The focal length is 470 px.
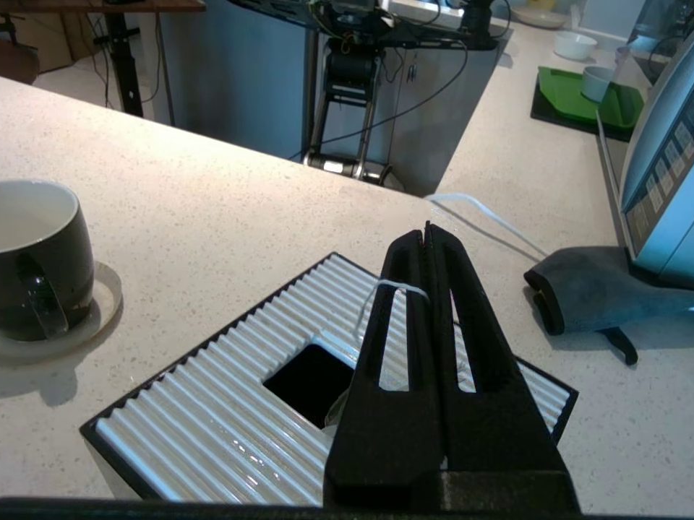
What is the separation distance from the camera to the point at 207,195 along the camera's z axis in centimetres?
53.6

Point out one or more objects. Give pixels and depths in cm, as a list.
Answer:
- grey cloth (609,288): 41.5 cm

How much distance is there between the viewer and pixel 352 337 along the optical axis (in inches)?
7.78

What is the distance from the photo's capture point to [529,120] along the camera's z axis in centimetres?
81.7

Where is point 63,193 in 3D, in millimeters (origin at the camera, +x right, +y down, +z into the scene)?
(-208, -49, 359)

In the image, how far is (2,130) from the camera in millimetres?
607

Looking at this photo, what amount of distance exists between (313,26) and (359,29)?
214 millimetres

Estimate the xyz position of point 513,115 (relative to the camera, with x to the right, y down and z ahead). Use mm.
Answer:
(306, -266, 829)

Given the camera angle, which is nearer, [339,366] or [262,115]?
[339,366]

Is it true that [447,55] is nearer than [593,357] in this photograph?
No

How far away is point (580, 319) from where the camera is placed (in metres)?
0.399

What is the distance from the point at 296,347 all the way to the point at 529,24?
1.582m

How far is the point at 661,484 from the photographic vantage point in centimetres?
30.9

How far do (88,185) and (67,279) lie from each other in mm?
229

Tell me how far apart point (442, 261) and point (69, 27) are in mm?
3438

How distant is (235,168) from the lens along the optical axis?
58.5 centimetres

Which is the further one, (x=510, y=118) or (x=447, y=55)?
(x=447, y=55)

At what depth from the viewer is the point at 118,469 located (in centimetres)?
15.3
